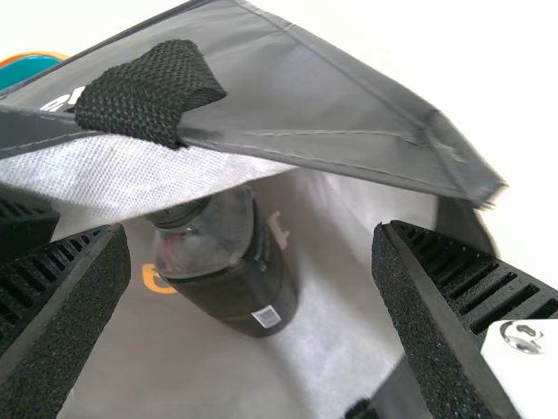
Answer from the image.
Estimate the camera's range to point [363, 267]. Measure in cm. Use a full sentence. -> Point [363, 267] has a depth from the camera of 30.7 centimetres.
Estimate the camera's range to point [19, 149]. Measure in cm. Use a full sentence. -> Point [19, 149] has a depth from the camera of 11.4 centimetres.
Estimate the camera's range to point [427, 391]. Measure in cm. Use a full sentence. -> Point [427, 391] has a depth from the camera of 7.6 centimetres.
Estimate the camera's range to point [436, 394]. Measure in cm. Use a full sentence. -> Point [436, 394] has a depth from the camera of 7.1 centimetres.
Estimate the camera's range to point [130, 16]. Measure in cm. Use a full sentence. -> Point [130, 16] has a depth from the camera of 62.2 centimetres.
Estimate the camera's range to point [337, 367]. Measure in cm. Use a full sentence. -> Point [337, 367] has a depth from the camera of 27.1 centimetres.
